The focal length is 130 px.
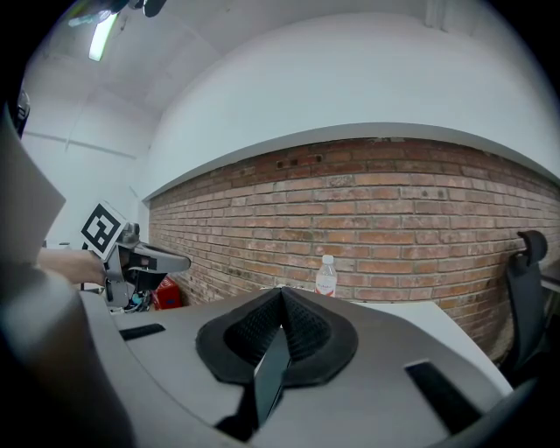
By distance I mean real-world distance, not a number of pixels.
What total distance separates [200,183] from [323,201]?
93.4 centimetres

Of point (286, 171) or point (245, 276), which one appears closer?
point (286, 171)

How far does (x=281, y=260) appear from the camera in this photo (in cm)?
62.2

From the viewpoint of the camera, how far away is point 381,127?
0.35 m

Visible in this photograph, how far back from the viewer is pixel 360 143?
483mm

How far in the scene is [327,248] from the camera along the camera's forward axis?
534 mm

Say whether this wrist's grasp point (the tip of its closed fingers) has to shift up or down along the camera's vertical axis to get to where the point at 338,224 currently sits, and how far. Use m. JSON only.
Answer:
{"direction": "up", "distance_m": 0.048}

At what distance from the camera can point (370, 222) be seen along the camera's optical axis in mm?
465

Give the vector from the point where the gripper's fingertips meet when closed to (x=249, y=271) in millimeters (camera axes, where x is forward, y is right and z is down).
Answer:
(593, -163, 215)

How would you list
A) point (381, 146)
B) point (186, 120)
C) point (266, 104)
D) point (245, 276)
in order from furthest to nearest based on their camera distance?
point (186, 120), point (245, 276), point (266, 104), point (381, 146)

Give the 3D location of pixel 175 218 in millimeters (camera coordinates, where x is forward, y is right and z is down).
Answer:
(1127, -1054, -51)

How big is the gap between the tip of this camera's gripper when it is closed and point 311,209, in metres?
0.50

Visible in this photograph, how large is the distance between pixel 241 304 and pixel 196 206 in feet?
3.62

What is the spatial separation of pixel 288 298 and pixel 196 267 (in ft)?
3.68

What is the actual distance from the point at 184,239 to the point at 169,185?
1.782ft

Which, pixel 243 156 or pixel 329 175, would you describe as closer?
pixel 329 175

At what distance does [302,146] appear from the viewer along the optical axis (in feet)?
1.96

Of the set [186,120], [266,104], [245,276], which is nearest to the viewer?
[266,104]

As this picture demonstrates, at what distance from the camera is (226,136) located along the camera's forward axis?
618 millimetres

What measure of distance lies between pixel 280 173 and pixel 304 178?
5.01 inches

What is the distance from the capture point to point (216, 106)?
67.6 centimetres

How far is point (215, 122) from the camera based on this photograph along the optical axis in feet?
2.18

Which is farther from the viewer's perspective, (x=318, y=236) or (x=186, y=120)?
(x=186, y=120)

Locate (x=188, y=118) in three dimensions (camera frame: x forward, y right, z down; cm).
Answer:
(83.0, -79.7, -91.1)

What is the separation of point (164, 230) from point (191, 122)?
122.2 centimetres

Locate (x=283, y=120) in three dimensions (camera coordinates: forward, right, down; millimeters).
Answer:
(482, 11, -441)

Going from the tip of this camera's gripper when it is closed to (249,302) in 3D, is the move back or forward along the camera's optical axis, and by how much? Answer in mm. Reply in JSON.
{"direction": "back", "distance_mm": 24}
